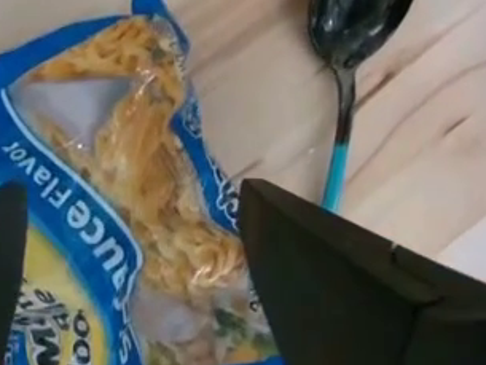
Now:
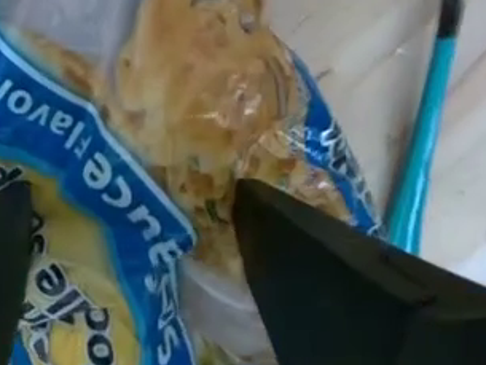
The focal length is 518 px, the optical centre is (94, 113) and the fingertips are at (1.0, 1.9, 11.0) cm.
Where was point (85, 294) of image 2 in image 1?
[70, 309]
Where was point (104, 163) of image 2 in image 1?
[84, 208]
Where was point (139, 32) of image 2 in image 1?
[113, 120]
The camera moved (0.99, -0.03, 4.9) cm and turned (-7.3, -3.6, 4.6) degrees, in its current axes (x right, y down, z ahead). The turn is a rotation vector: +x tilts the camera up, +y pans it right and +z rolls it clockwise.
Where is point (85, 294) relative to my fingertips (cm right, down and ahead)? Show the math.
Match in image 1: (70, 309)
Lens distortion: small
Without the rotation = (70, 309) rotated by (7.3, 3.6, -4.6) degrees = (115, 237)
Disparity in y = 237 - 294 = -57 px
Pixels from centre = 237 - 113 = 124 px
Depth = (focal length * move down - pixels from centre * move ahead) / disparity = (518 * (-0.03) - 124 * 4.9) / (-57) = (-15.54 - 607.6) / (-57) = -623.14 / (-57) = 10.9 cm
Right of the camera = (x - centre x) * depth / focal length = (85 - 94) * 10.9 / 518 = -0.2 cm
Down from the camera = (y - centre y) * depth / focal length = (294 - 113) * 10.9 / 518 = 3.8 cm
From the fingertips = (right, down, depth) - fingertips = (-0.2, 3.8, 10.9) - (1.0, 1.9, 11.0) = (-1.2, 1.9, -0.1) cm
If I closed now, would that point be between the fingertips? maybe
